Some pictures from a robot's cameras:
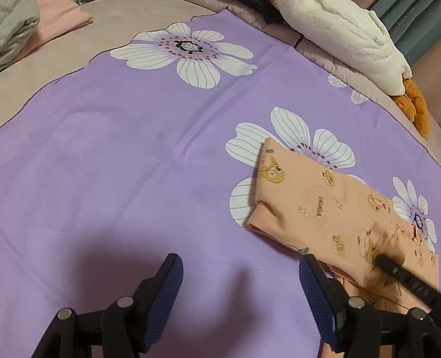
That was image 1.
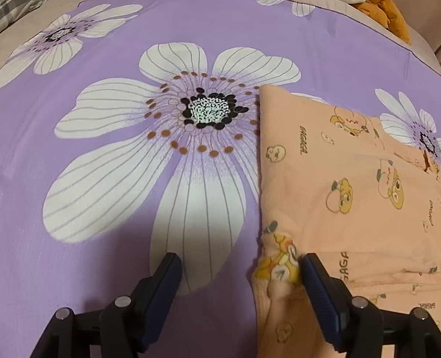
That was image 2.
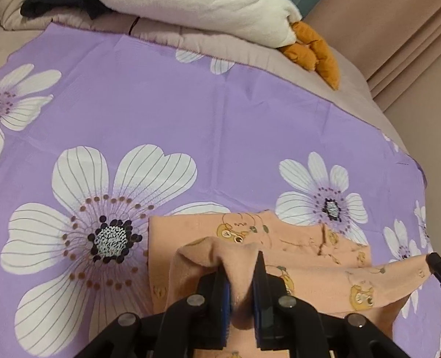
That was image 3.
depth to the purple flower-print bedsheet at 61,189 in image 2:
118 mm
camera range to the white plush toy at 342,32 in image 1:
399 mm
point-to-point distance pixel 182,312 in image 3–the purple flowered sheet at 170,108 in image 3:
304 mm
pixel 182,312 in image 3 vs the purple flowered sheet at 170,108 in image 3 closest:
pixel 182,312 in image 3
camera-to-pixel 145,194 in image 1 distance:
180 mm
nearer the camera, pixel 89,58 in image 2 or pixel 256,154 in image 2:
pixel 256,154 in image 2
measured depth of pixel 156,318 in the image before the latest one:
73 mm
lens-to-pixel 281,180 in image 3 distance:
337 mm
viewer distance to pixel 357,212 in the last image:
384 mm
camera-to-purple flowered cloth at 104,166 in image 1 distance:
179 mm
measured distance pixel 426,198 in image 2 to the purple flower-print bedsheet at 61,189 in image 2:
325 mm
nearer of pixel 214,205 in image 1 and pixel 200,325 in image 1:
pixel 200,325 in image 1
